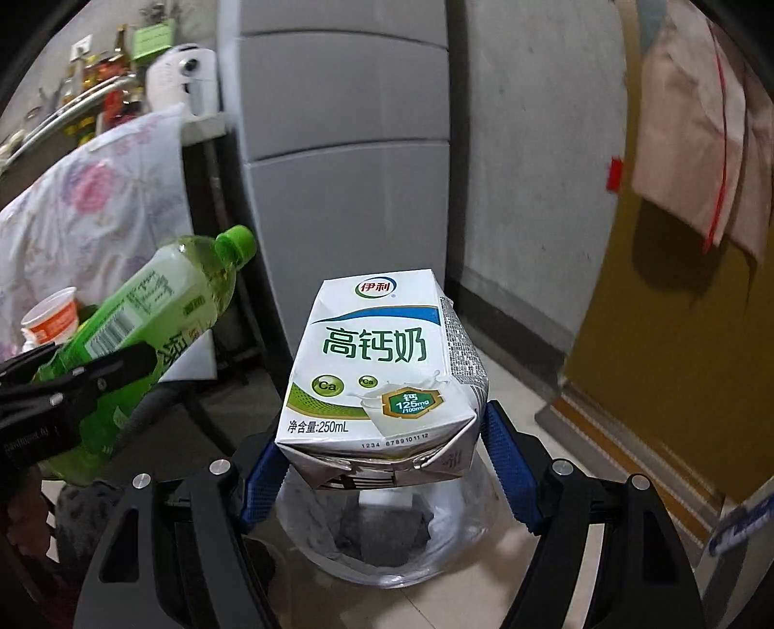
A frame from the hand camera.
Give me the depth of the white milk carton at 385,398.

~0.100 m

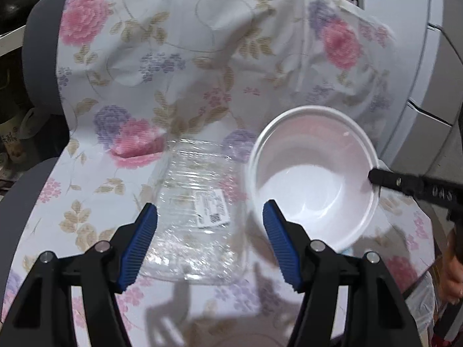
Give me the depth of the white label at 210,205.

~0.269 m

